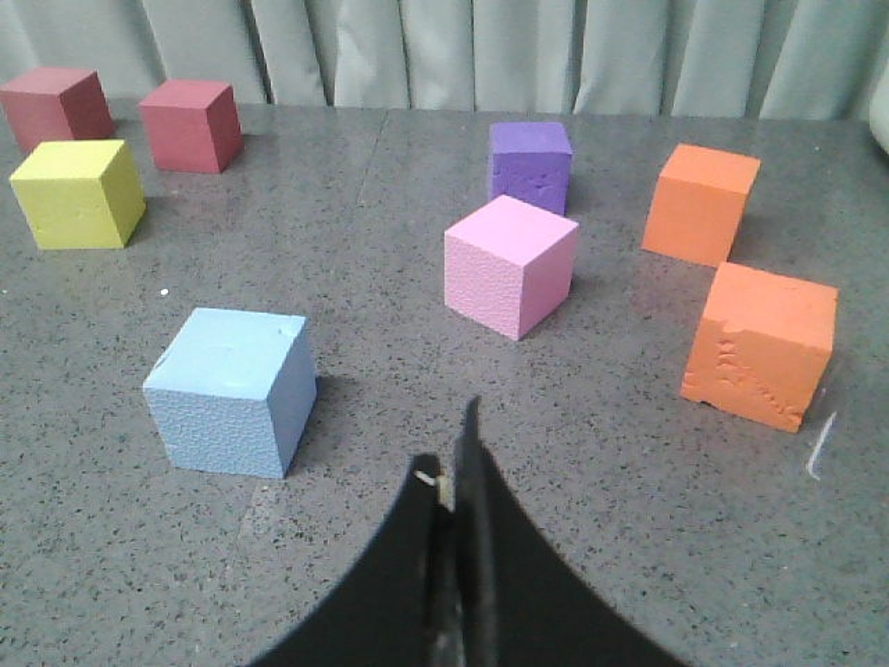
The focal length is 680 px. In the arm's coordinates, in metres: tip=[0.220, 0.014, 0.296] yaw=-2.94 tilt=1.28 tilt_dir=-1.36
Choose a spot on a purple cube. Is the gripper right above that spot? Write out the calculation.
Purple cube: pixel (529, 163)
Going straight down, the gripper lands: below the image
Error right in the image ≈ 0.060 m
Error up in the image ≈ 0.411 m
Image right, in the arm's axes = (cos(yaw), sin(yaw)) = (cos(-2.94), sin(-2.94)) = (-0.980, -0.200)
Image up, in the arm's axes = (-sin(yaw), cos(yaw)) = (0.200, -0.980)
Move = error right × image right + error up × image up = 0.060 × (-0.980, -0.200) + 0.411 × (0.200, -0.980) = (0.023, -0.415) m
New position = tip + move = (0.220, 0.014) + (0.023, -0.415) = (0.243, -0.401) m
Length of the move = √(0.023² + (-0.415)²) = 0.416 m
Lined up (within 0.02 m)? 0.416 ≥ 0.02, so no
